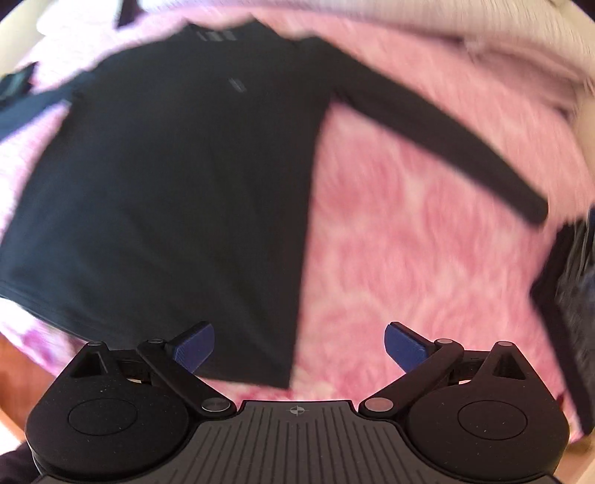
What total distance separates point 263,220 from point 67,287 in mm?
260

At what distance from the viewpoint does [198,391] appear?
0.201ft

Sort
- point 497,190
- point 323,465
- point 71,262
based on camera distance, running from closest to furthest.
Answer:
point 323,465 < point 71,262 < point 497,190

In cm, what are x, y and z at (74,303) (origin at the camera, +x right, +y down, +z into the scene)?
(-26.6, 5.5, 24.6)

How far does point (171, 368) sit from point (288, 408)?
38mm

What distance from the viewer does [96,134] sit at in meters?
0.315

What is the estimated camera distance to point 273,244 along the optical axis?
0.966 feet

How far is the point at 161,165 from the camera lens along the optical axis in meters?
0.308

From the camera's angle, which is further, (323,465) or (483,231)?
(483,231)

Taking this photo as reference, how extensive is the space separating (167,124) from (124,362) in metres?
0.358

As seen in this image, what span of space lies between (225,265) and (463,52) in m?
0.754

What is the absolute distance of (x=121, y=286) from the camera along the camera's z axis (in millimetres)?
260

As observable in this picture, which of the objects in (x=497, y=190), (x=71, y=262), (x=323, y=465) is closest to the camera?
(x=323, y=465)

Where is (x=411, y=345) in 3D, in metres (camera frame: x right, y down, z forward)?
(0.045, 0.035, 0.101)

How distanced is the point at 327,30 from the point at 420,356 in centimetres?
63.4

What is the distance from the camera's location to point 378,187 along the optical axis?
1.083 ft

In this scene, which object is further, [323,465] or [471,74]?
[471,74]

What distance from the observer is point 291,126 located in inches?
13.42

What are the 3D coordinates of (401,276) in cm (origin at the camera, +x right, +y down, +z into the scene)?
(11.6, 2.2, 30.0)

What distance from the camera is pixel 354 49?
1.408 ft

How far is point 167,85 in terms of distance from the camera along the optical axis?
353 millimetres

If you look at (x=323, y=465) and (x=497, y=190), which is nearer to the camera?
(x=323, y=465)

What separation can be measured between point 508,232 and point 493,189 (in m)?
0.075
